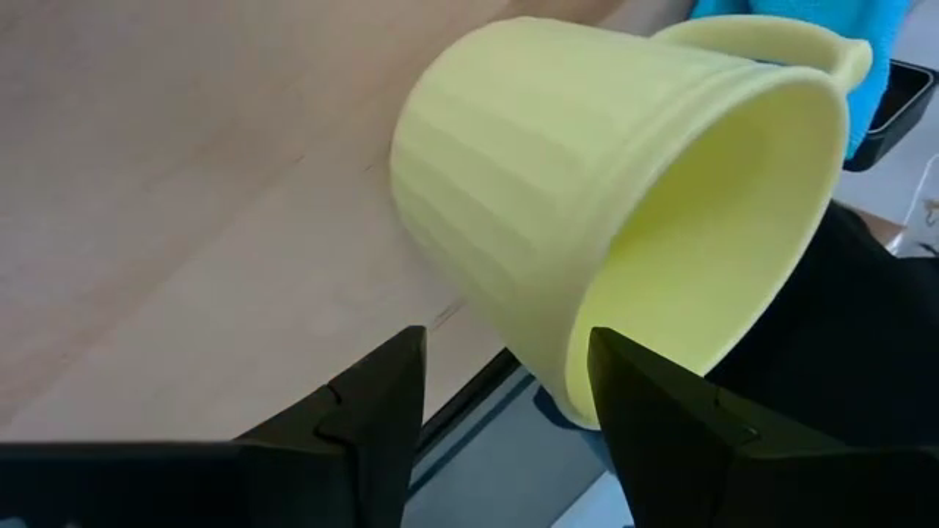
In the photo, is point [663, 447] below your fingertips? Yes
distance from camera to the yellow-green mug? 8.0 cm
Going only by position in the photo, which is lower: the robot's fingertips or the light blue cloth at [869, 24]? The robot's fingertips
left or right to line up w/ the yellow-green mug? Right
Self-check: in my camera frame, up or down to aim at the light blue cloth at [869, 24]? Up
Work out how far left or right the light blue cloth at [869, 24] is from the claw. 14.4 cm to the right
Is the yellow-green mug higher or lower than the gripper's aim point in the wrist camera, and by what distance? 4.5 cm up
